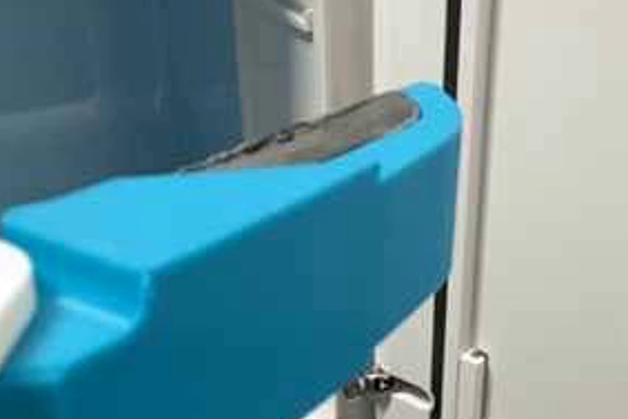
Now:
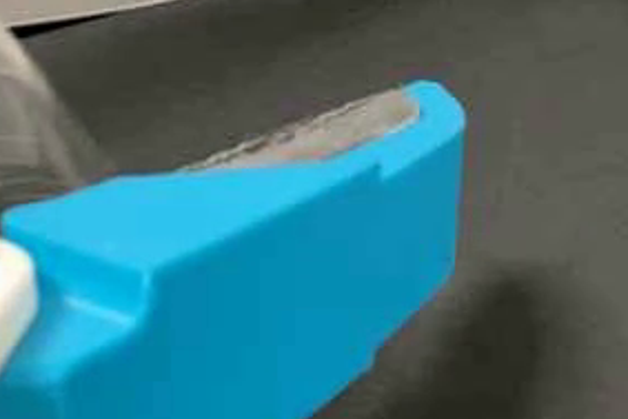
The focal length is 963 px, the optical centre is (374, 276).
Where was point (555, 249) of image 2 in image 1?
out of view
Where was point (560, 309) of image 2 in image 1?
out of view
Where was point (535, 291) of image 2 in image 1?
out of view
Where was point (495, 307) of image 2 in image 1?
out of view
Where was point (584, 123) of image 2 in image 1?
out of view
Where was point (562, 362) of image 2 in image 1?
out of view
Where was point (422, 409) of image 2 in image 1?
out of view
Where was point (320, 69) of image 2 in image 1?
out of view
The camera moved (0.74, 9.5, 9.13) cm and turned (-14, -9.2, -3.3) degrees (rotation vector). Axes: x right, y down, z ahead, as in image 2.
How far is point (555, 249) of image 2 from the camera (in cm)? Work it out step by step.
Match in image 1: out of view, so can't triangulate
Depth by eye ≈ 21.4 cm
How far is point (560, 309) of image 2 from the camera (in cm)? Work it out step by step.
Match in image 1: out of view, so can't triangulate
Depth by eye ≈ 20.2 cm
